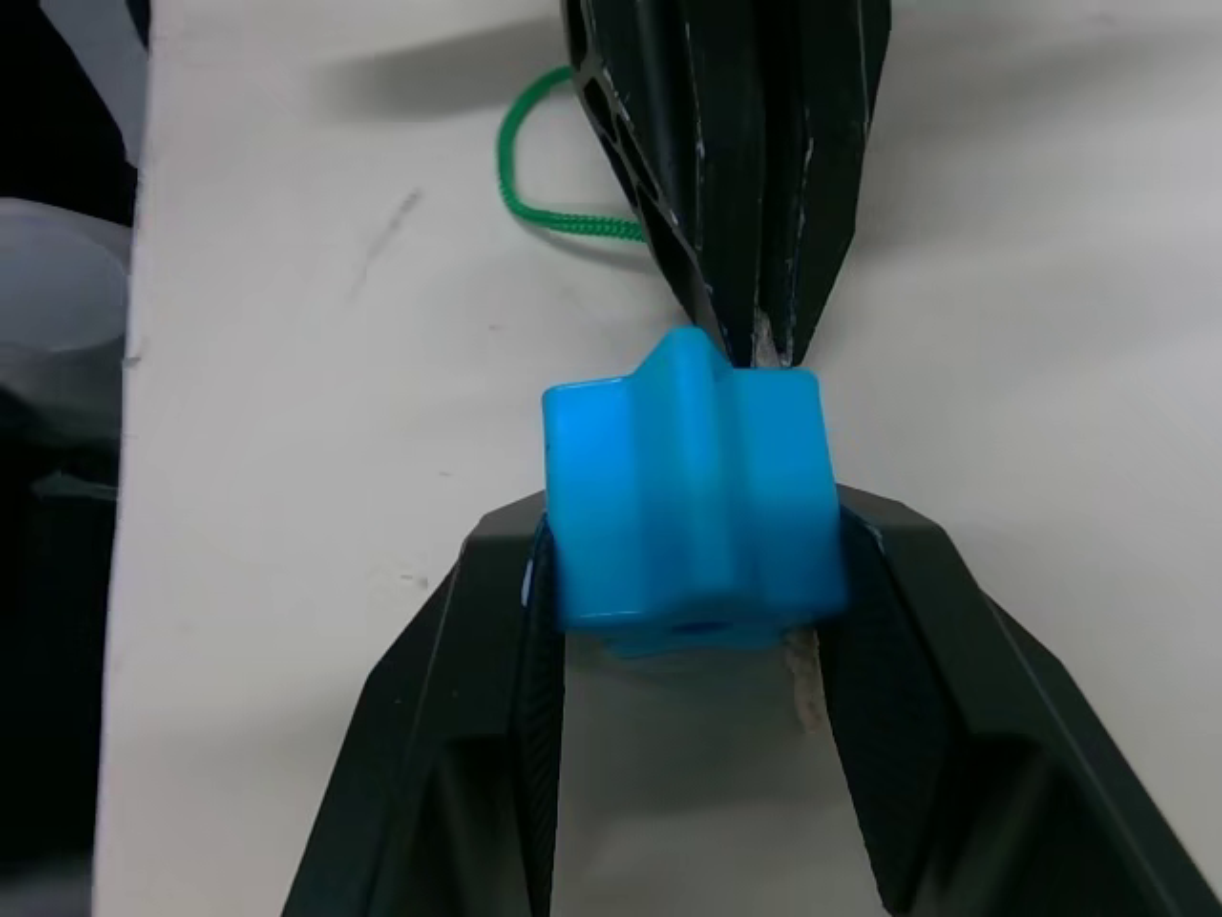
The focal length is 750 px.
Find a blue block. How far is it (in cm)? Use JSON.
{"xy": [688, 505], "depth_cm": 7.0}
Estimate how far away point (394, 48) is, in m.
0.136
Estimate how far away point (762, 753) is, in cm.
8.5
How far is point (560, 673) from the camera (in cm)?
8.0
